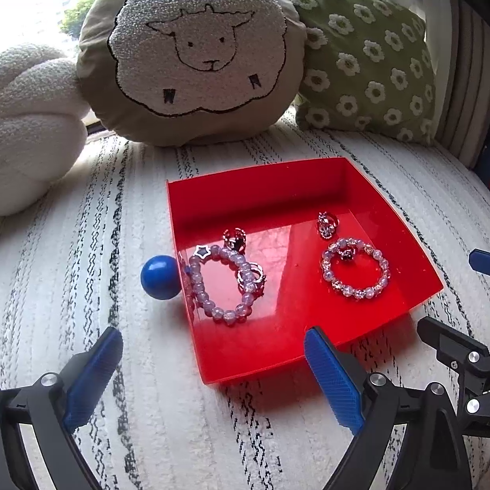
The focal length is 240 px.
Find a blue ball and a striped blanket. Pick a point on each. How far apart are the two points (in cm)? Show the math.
Blue ball: pixel (160, 277), depth ≈ 17.4 cm
Striped blanket: pixel (53, 277), depth ≈ 24.2 cm
Gap in the image plane ≈ 14.7 cm
Depth gap = 24.2 - 17.4 = 6.8 cm
Distance = sqrt(gap in the image plane^2 + depth gap^2) = sqrt(14.7^2 + 6.8^2) = 16.2 cm
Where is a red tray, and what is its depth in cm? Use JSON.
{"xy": [290, 348], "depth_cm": 17.6}
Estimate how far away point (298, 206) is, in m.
0.258
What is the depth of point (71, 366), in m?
0.076
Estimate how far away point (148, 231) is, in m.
0.262
